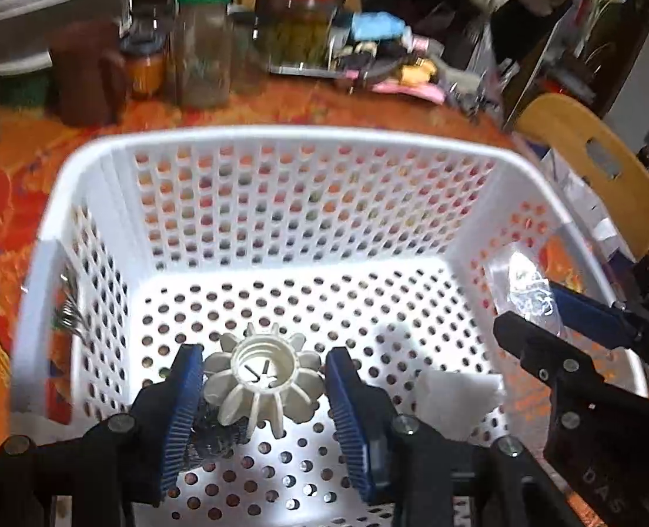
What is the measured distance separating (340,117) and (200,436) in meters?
0.457

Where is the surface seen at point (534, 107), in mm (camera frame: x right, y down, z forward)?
(546, -381, 739)

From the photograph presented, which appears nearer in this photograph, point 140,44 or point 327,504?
point 327,504

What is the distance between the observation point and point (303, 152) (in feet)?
0.741

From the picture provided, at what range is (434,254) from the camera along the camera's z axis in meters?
0.352

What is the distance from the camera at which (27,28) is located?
0.298 meters

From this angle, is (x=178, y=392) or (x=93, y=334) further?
(x=93, y=334)

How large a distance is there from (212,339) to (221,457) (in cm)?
9.0

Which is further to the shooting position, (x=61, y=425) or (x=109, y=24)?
(x=109, y=24)

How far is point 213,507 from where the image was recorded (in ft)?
0.624

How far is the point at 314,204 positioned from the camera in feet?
0.859

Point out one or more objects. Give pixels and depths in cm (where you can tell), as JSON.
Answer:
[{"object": "white perforated basket", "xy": [273, 143], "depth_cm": 21.4}, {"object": "cream ribbed silicone rosette", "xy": [264, 382]}]

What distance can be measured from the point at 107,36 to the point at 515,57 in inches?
44.95

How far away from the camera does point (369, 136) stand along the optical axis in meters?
0.232

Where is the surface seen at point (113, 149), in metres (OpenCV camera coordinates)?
(-0.121, -0.068, 0.179)

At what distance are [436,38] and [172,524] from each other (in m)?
1.229

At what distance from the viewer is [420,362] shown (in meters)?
0.289

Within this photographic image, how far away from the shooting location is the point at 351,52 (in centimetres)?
55.1
